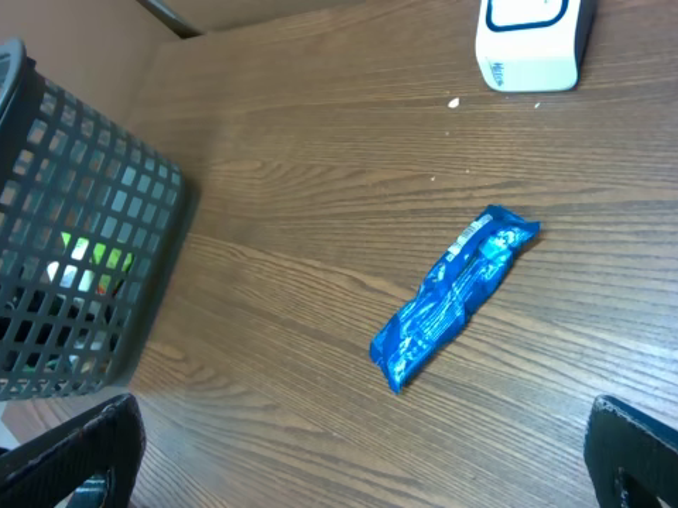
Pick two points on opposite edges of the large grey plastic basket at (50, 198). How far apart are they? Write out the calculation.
Real size ≈ 38.3 cm
Edges: (51, 83), (51, 395)
Size in pixels = 395 - 83 = 312 px
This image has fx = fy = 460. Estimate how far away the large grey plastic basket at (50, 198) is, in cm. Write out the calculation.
Distance from the camera = focal length * real size / size in pixels = 460 * 38.3 / 312 = 56.5 cm
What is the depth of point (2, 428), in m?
0.858
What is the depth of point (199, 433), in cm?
55.6
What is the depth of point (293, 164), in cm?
61.3
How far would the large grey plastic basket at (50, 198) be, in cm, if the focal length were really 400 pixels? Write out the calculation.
Distance from the camera = focal length * real size / size in pixels = 400 * 38.3 / 312 = 49.1 cm
